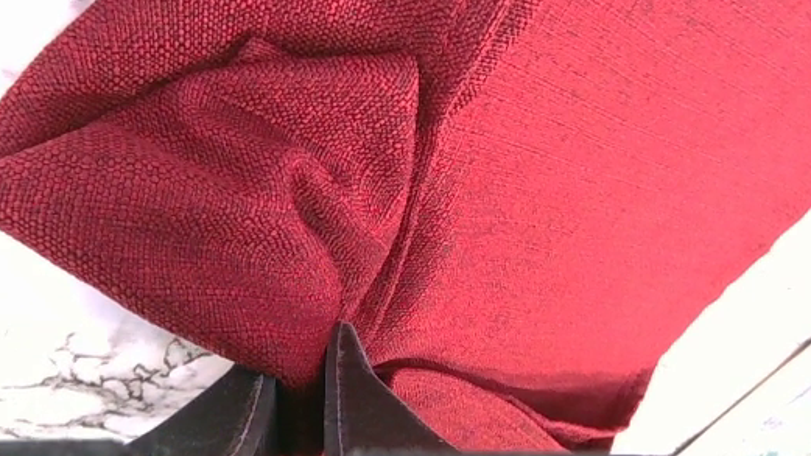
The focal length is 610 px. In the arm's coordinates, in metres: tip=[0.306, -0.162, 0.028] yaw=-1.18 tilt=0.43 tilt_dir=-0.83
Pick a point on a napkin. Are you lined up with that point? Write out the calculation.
Napkin: pixel (534, 159)
Going straight down, the gripper lands at: (290, 299)
Error right in the image ≈ 0.069 m
Error up in the image ≈ 0.027 m
Image right, in the arm's axes = (cos(yaw), sin(yaw)) = (cos(-1.18), sin(-1.18)) = (0.381, -0.925)
Image up, in the arm's axes = (-sin(yaw), cos(yaw)) = (0.925, 0.381)
Move = error right * image right + error up * image up = 0.069 * (0.381, -0.925) + 0.027 * (0.925, 0.381) = (0.051, -0.054) m
New position = tip + move = (0.306, -0.162) + (0.051, -0.054) = (0.357, -0.216) m
Length of the move = sqrt(0.051^2 + (-0.054)^2) = 0.074 m
Lined up (within 0.02 m)? 0.074 >= 0.02, so no
